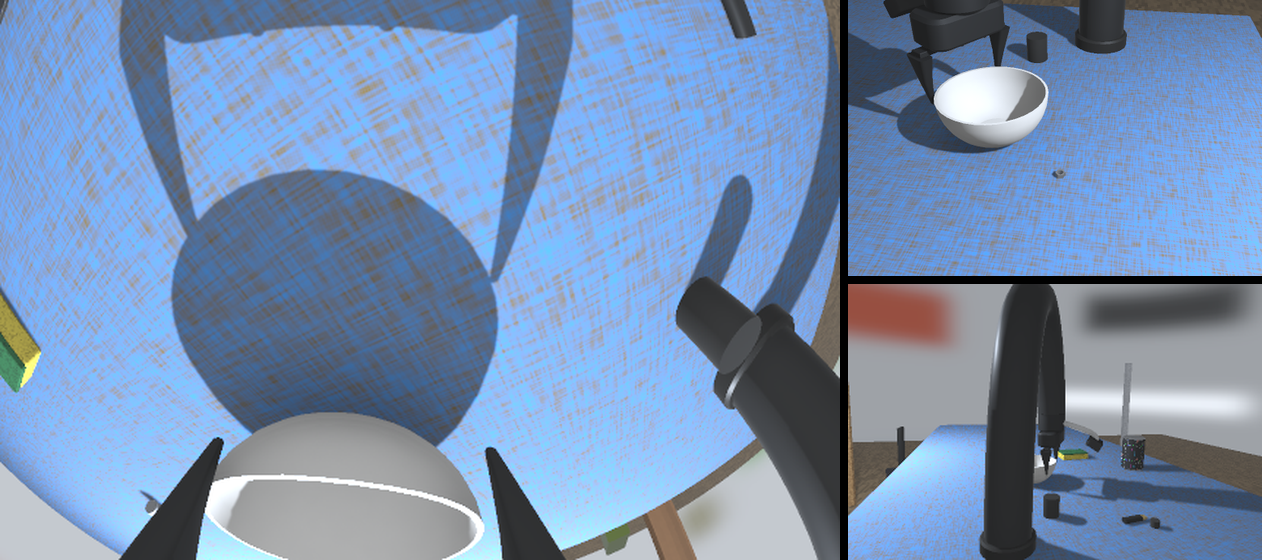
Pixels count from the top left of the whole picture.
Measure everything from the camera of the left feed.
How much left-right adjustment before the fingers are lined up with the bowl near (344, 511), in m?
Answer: My estimate is 0.014 meters left.
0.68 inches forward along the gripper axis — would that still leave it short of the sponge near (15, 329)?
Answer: Yep
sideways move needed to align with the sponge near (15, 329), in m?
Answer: 0.258 meters left to line up with the sponge near (15, 329).
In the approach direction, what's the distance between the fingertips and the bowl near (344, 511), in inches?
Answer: Looks like 0.8 inches.
